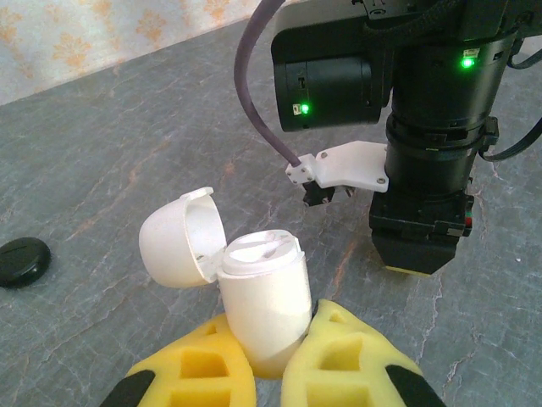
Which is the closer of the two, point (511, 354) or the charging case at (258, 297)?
charging case at (258, 297)
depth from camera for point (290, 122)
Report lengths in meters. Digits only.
0.196
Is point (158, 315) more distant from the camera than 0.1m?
yes
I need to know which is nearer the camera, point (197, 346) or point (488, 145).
point (197, 346)
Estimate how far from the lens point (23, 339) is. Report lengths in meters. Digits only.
0.269
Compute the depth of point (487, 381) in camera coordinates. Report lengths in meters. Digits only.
0.243
